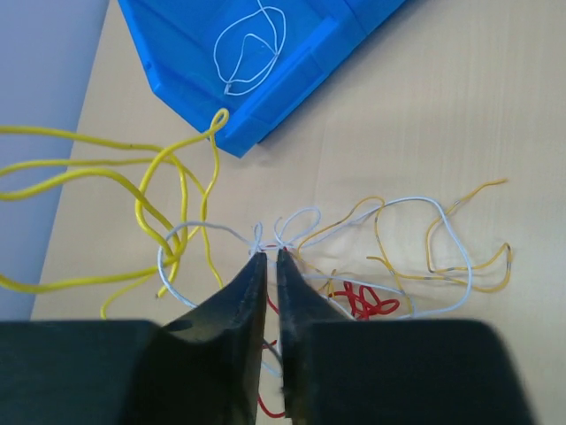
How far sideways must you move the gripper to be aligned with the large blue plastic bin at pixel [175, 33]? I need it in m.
0.116 m to the left

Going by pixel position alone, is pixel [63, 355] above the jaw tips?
no

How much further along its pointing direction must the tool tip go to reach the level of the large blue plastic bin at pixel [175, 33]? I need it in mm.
327 mm

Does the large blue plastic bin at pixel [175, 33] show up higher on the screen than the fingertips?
yes

